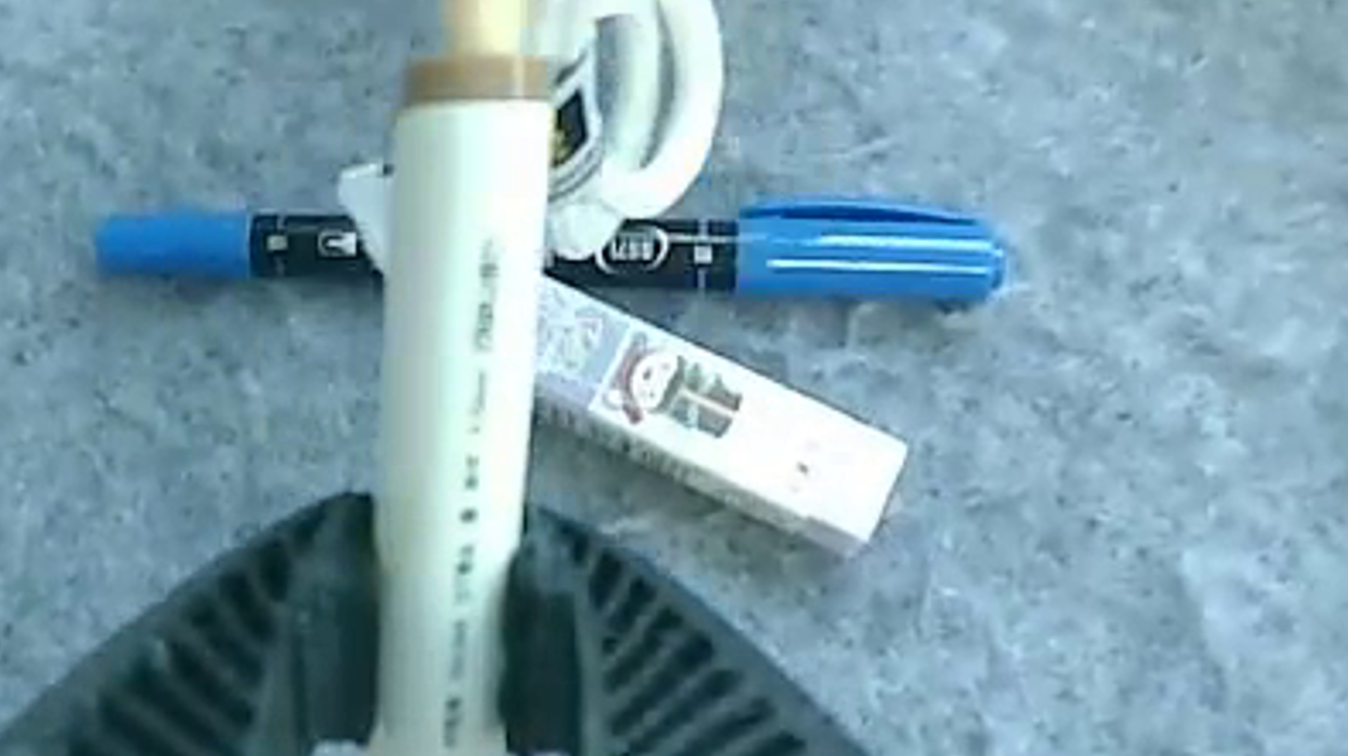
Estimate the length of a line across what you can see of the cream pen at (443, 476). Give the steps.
Real span ≈ 1.1 cm
Edge pixels: (381, 473), (525, 482)
Span in pixels = √((525 − 381)² + (482 − 473)²) = 144 px
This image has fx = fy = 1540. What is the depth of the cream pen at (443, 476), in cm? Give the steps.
Depth = focal length × real span / span in pixels = 1540 × 1.1 / 144 = 11.8 cm
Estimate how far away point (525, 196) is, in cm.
11.4
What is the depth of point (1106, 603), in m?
0.226
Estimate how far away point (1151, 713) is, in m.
0.220
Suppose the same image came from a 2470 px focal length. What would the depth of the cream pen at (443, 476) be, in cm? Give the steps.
Depth = focal length × real span / span in pixels = 2470 × 1.1 / 144 = 18.9 cm
